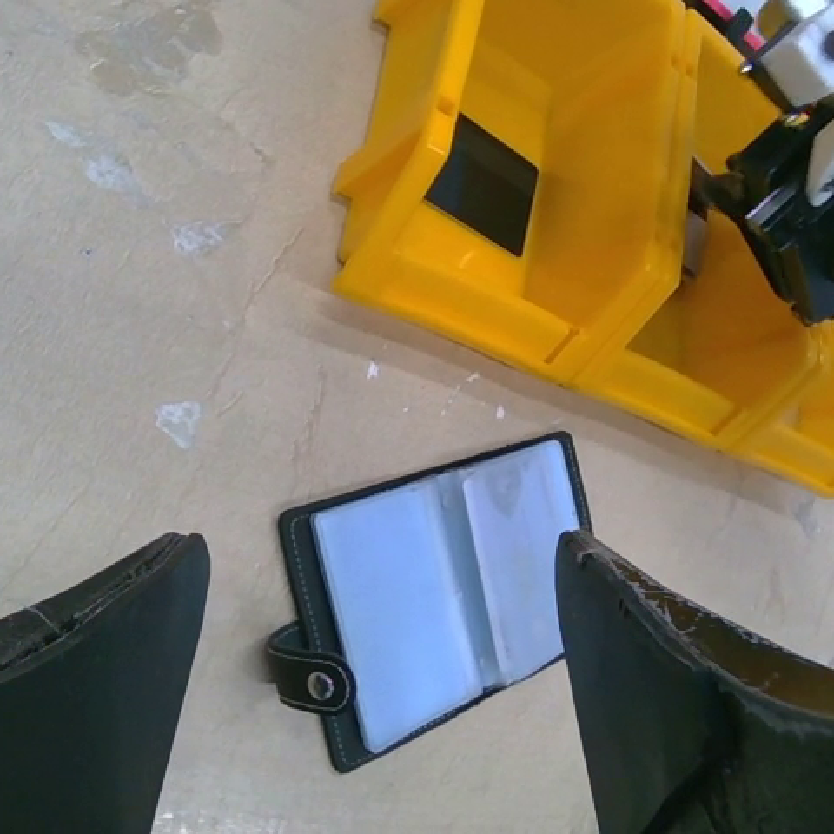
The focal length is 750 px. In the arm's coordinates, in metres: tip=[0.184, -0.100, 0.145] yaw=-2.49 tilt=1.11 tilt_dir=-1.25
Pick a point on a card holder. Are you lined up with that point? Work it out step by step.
Card holder: pixel (419, 556)
Going straight down, the gripper lands at: (173, 553)
Offset right in the image ≈ 0.099 m
Offset up in the image ≈ 0.000 m
Image right, in the arm's axes = (cos(yaw), sin(yaw)) = (cos(-2.49), sin(-2.49)) = (-0.795, -0.606)
Image up, in the arm's axes = (-sin(yaw), cos(yaw)) = (0.606, -0.795)
Move = offset right * image right + offset up * image up = 0.099 * (-0.795, -0.606) + 0.000 * (0.606, -0.795) = (-0.079, -0.060) m
New position = tip + move = (0.184, -0.100) + (-0.079, -0.060) = (0.105, -0.160) m
Distance to move = sqrt((-0.079)^2 + (-0.060)^2) = 0.099 m
Lined up (within 0.02 m)? 0.099 >= 0.02, so no
